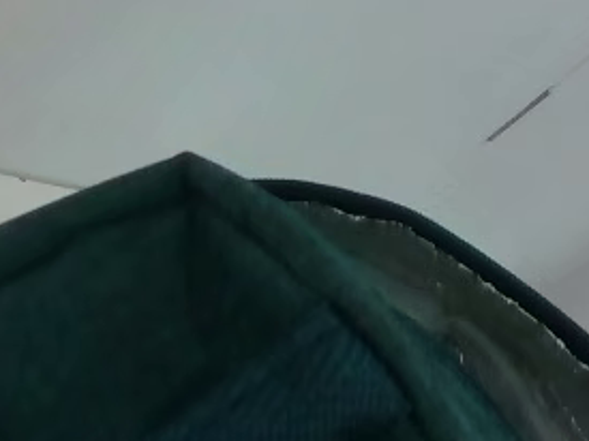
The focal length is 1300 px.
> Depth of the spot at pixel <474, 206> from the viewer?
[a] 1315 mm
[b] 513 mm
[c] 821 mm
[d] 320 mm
c
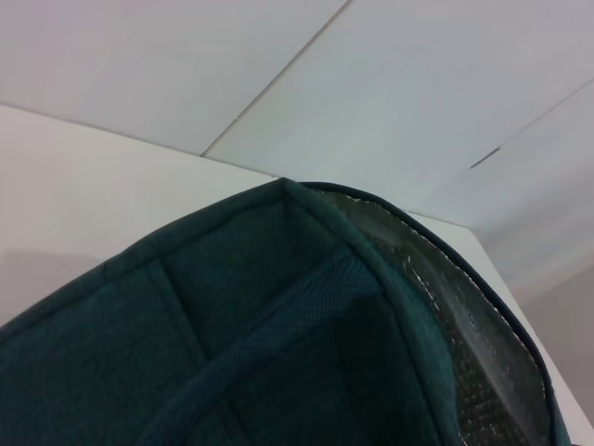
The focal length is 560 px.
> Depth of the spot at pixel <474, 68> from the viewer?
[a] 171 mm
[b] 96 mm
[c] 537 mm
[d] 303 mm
c
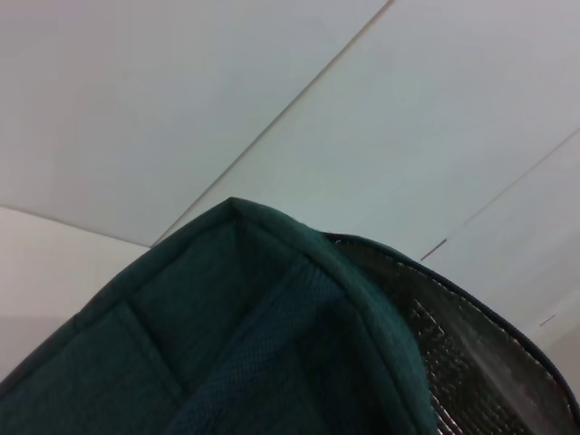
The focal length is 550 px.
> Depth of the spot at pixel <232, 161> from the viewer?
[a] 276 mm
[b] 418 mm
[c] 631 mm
b
